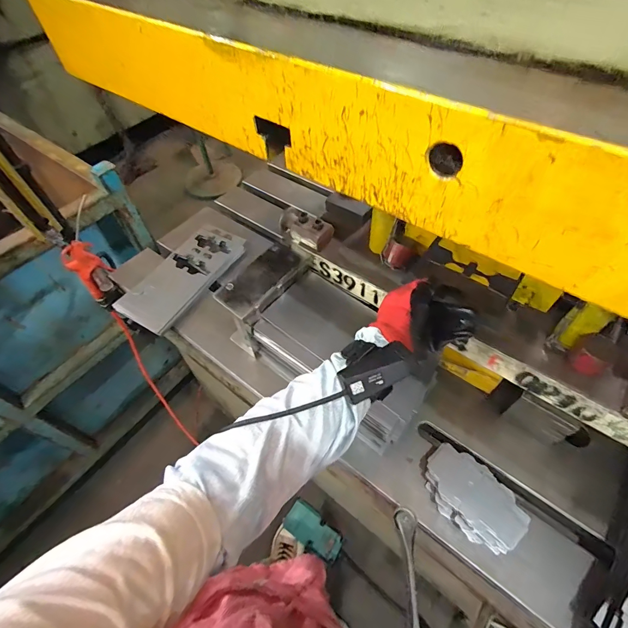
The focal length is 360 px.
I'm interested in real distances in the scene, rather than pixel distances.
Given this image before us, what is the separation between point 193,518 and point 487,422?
0.474m

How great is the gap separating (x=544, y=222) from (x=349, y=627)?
4.423 feet

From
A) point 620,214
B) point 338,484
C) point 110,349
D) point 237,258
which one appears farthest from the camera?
point 110,349

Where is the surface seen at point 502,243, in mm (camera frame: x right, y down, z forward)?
(123, -46, 234)

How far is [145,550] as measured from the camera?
230mm

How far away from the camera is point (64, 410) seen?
1196 mm

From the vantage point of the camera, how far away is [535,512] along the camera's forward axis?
521mm

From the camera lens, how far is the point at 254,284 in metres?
0.566

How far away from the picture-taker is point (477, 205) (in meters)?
0.228

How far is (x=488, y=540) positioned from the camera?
1.503 ft

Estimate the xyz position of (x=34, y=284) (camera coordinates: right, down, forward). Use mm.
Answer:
(-731, -76, 939)

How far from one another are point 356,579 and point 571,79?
4.584 ft

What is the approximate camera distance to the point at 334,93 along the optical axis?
0.784ft

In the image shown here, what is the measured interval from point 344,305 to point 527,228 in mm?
394

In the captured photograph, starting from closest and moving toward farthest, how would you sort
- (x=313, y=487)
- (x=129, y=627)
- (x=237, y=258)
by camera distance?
(x=129, y=627) < (x=237, y=258) < (x=313, y=487)

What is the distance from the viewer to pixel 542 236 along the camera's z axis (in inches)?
8.45

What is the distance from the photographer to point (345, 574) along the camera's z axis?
1193 millimetres

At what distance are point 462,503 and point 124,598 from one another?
0.403m

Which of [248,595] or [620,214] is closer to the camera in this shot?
[620,214]

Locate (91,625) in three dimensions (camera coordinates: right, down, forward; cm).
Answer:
(-11.9, 16.6, 19.2)

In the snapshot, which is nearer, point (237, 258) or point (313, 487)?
point (237, 258)

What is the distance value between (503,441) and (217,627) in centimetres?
45.7

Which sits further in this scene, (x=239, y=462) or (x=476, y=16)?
(x=239, y=462)
